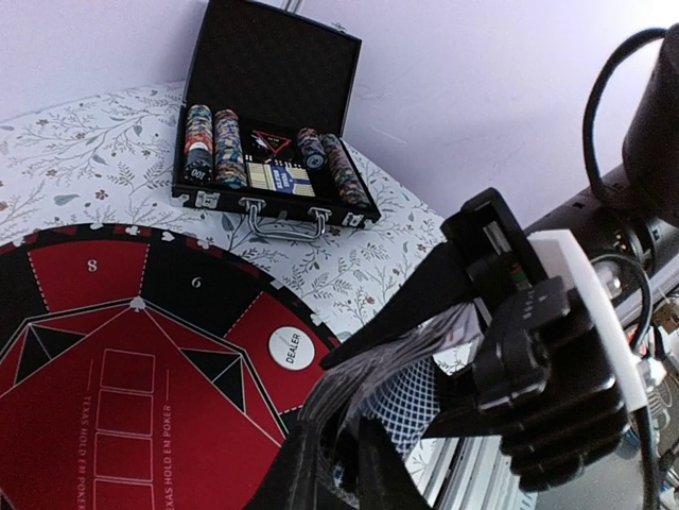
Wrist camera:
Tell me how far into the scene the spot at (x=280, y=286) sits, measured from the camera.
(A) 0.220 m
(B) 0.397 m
(B) 0.397 m

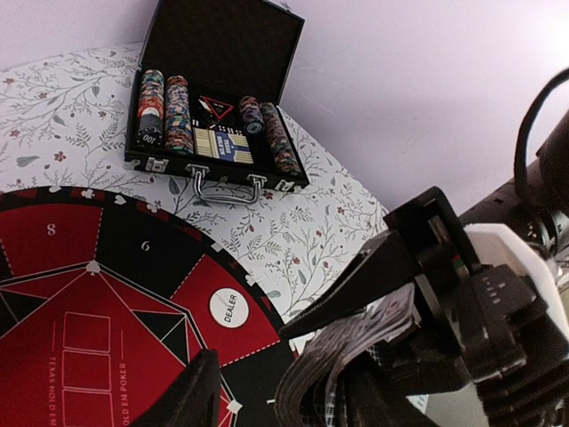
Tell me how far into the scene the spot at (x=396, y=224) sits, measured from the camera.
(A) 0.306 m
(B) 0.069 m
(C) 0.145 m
(C) 0.145 m

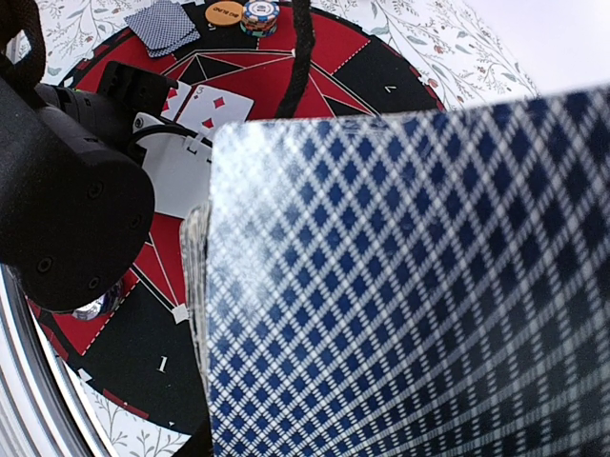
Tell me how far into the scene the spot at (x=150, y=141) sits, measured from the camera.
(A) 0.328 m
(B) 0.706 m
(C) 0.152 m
(C) 0.152 m

